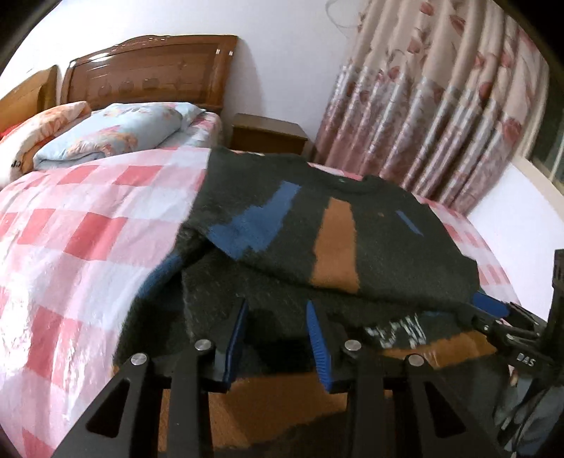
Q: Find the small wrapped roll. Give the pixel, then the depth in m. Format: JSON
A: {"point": null, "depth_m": null}
